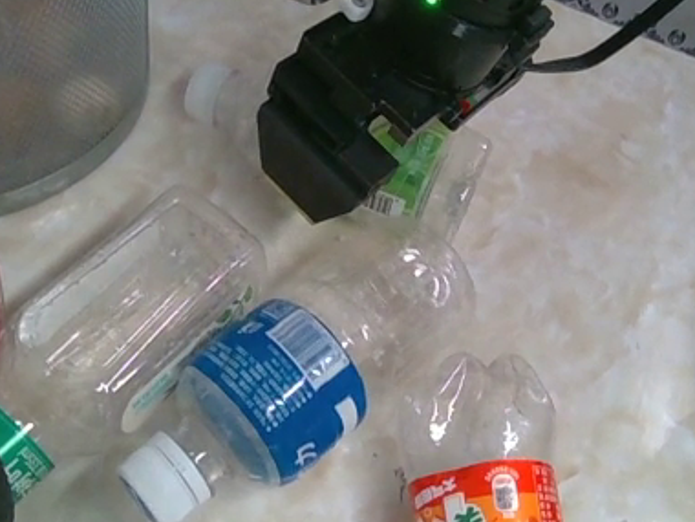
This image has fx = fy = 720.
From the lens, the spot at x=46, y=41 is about 297 millimetres away.
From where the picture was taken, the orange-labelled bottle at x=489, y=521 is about 257 millimetres away.
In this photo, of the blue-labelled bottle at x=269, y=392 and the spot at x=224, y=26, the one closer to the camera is the blue-labelled bottle at x=269, y=392.
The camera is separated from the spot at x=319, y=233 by 383 millimetres.
